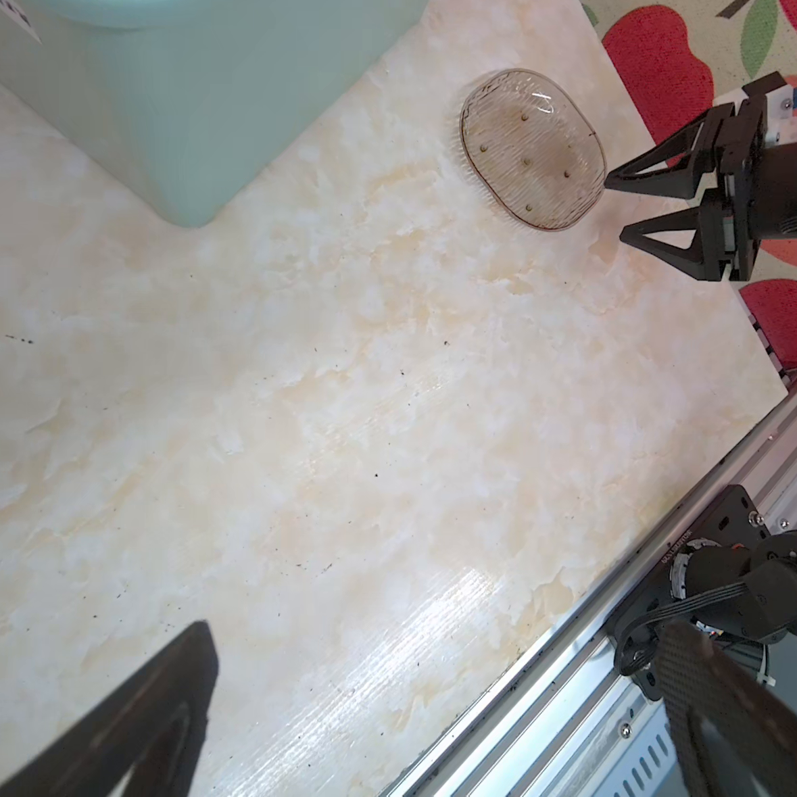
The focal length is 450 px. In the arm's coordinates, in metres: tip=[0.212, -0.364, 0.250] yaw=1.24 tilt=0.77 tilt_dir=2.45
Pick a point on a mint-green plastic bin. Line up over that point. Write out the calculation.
Mint-green plastic bin: at (180, 80)
Where the gripper would land: (322, 546)
Error right in the image ≈ -0.087 m
Error up in the image ≈ 0.197 m
Image right, in the arm's axes = (cos(yaw), sin(yaw)) = (cos(1.24), sin(1.24)) = (0.325, 0.946)
Image up, in the arm's axes = (-sin(yaw), cos(yaw)) = (-0.946, 0.325)
Move = error right * image right + error up * image up = -0.087 * (0.325, 0.946) + 0.197 * (-0.946, 0.325) = (-0.215, -0.018) m
Goal = tip + move = (0.212, -0.364) + (-0.215, -0.018) = (-0.003, -0.382) m
Distance to move = sqrt((-0.215)^2 + (-0.018)^2) = 0.216 m
Lined up before moving (within 0.02 m)? 0.216 >= 0.02, so no
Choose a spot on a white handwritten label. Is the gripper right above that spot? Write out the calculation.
White handwritten label: at (18, 15)
Where the gripper would land: (322, 546)
Error right in the image ≈ -0.151 m
Error up in the image ≈ 0.214 m
Image right, in the arm's axes = (cos(yaw), sin(yaw)) = (cos(1.24), sin(1.24)) = (0.325, 0.946)
Image up, in the arm's axes = (-sin(yaw), cos(yaw)) = (-0.946, 0.325)
Move = error right * image right + error up * image up = -0.151 * (0.325, 0.946) + 0.214 * (-0.946, 0.325) = (-0.252, -0.073) m
Goal = tip + move = (0.212, -0.364) + (-0.252, -0.073) = (-0.040, -0.437) m
Distance to move = sqrt((-0.252)^2 + (-0.073)^2) = 0.262 m
Lined up (within 0.02 m)? 0.262 >= 0.02, so no
